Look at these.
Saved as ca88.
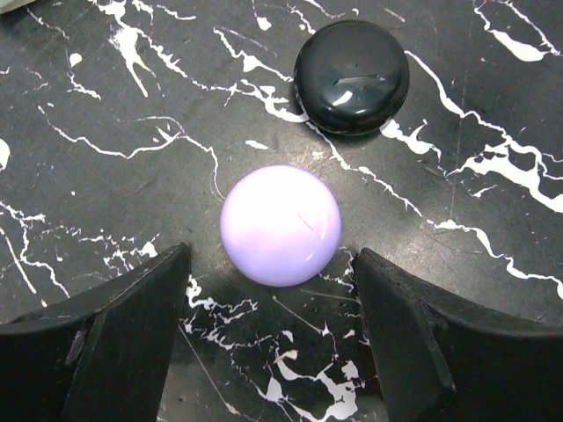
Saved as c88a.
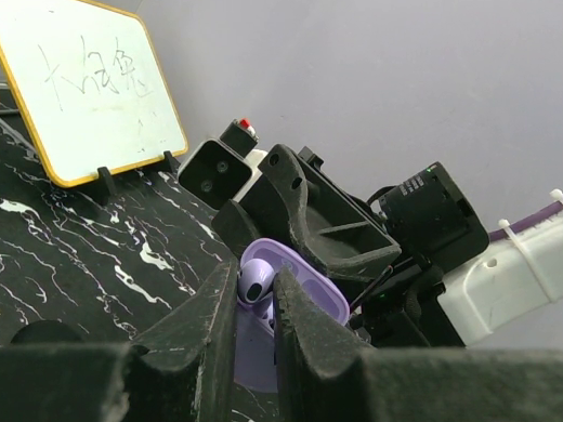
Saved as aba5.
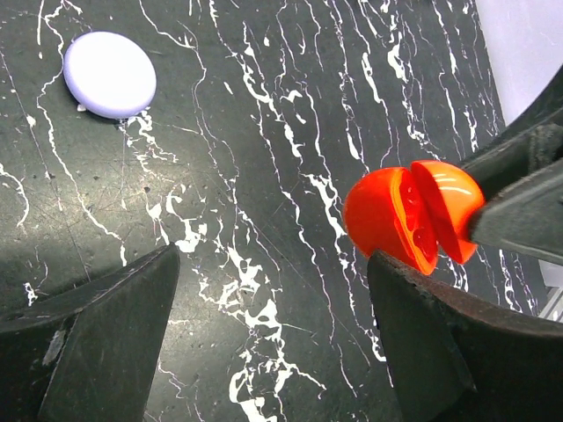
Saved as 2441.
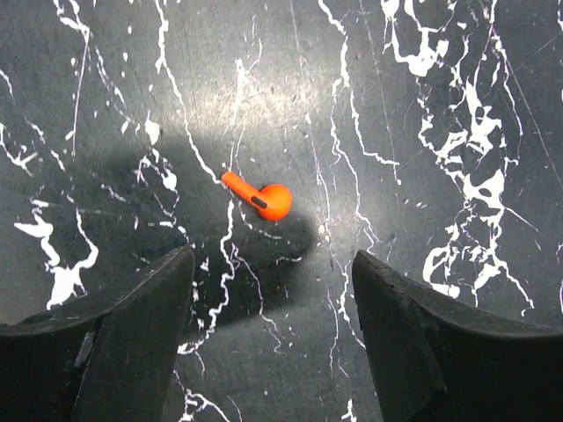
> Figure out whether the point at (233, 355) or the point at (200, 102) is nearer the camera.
point at (200, 102)
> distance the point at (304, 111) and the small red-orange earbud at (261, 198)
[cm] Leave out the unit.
4.6
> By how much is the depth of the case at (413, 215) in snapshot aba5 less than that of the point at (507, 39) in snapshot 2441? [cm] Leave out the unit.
4.4
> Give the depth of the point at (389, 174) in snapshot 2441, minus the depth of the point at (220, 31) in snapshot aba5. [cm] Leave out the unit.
-8.2
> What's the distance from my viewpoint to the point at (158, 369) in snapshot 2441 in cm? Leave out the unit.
10.8
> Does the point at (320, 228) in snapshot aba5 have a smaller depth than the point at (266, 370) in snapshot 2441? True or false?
false
